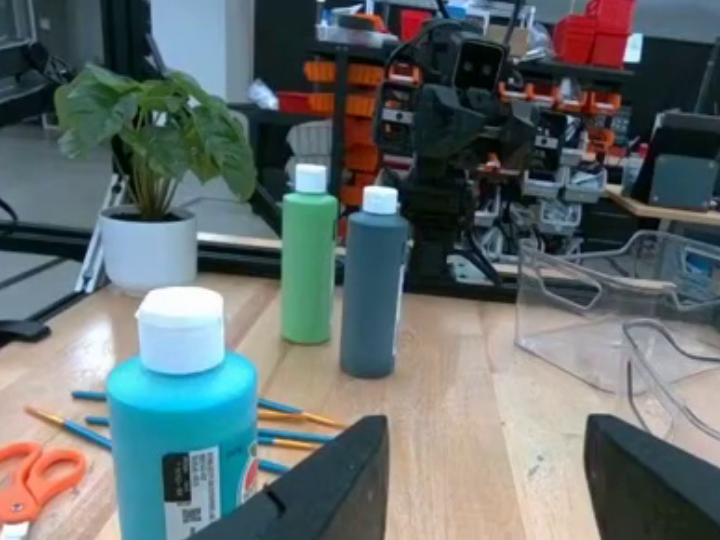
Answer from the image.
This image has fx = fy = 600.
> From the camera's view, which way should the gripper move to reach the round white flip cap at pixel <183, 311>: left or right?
left
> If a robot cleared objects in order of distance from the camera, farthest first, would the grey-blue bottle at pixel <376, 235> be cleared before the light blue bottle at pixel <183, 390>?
yes
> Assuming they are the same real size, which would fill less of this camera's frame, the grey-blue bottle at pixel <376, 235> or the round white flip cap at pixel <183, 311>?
the grey-blue bottle
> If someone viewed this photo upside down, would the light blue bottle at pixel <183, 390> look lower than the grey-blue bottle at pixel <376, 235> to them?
no
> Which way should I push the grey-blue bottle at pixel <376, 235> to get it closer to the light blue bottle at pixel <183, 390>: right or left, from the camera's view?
left
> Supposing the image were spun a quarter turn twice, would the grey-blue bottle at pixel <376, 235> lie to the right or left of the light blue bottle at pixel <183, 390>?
left
